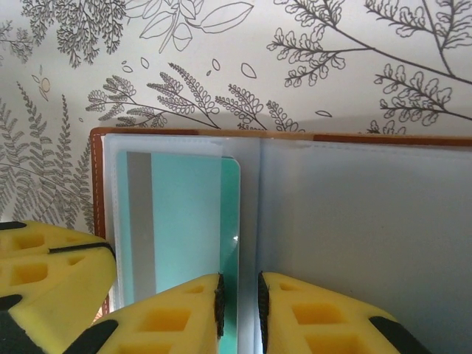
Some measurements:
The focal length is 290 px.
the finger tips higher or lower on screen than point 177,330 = higher
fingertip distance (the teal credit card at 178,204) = 0.034 m
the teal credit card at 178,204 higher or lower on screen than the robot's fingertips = higher
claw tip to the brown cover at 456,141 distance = 0.073 m
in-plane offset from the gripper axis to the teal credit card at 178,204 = 0.022 m to the left; 0.021 m up
